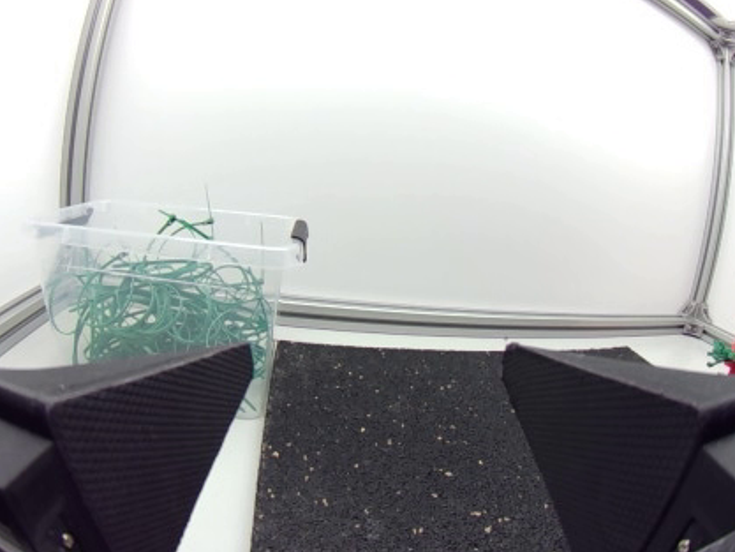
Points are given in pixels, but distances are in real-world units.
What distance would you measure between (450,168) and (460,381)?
33.6 cm

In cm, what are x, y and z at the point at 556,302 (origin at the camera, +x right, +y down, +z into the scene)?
(36.6, 5.6, 71.7)

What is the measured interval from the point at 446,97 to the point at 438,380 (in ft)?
1.39

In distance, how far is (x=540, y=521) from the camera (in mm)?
248

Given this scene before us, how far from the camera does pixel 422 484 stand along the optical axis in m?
0.29

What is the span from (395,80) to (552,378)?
58.3cm

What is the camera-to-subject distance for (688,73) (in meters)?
0.62

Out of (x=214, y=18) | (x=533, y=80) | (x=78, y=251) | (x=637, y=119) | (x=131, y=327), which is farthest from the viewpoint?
(x=637, y=119)

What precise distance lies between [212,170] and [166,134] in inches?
3.84

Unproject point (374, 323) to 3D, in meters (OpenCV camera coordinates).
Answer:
(0.011, 0.075, 0.624)

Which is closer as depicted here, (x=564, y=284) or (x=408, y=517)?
(x=408, y=517)

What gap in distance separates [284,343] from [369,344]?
130 millimetres

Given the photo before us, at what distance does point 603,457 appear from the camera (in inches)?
2.25

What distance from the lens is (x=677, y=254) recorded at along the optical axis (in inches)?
29.17

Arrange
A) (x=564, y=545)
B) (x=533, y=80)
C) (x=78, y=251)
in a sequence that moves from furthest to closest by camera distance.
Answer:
(x=533, y=80), (x=78, y=251), (x=564, y=545)

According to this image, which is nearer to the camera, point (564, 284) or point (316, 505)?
point (316, 505)

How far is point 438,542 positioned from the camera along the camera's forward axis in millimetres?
231

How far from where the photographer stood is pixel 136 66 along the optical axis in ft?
1.63

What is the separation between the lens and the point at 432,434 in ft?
1.18

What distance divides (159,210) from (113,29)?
36.4 centimetres

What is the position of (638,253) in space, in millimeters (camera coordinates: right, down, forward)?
(584, -40, 719)

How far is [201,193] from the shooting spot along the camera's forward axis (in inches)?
22.57
